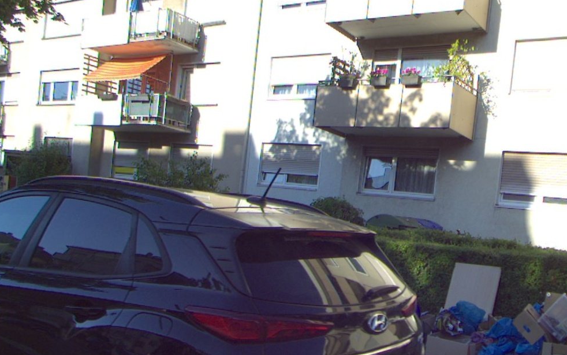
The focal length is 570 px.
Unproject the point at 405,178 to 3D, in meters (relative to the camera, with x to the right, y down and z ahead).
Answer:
(3.47, 0.00, 16.07)

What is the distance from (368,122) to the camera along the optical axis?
14711 millimetres

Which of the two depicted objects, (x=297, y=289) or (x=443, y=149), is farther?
(x=443, y=149)

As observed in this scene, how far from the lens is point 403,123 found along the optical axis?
46.1 feet

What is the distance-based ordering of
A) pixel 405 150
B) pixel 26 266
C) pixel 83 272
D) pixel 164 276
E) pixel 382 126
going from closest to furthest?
pixel 164 276, pixel 83 272, pixel 26 266, pixel 382 126, pixel 405 150

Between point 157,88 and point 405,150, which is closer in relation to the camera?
point 405,150

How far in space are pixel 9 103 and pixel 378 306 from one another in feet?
97.7

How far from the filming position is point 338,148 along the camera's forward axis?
17.2 m

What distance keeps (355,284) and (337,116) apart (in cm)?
1303

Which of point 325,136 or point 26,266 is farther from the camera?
point 325,136

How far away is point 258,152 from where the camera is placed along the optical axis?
1935cm

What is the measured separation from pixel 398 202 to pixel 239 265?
45.2 feet

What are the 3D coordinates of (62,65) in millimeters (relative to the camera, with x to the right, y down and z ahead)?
(-8996, -4352, 26517)

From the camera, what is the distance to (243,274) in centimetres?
228

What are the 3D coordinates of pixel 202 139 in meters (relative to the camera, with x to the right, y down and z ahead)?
(-2.74, -1.22, 21.18)

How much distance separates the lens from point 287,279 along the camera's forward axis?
8.54ft

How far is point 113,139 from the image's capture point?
2460cm

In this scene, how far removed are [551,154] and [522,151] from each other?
2.37 ft

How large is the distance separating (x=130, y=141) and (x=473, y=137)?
14.4 meters

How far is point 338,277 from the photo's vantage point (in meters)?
2.53

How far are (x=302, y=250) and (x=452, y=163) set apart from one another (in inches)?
507

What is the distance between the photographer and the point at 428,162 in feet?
51.1

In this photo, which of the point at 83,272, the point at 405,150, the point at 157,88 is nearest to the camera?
the point at 83,272
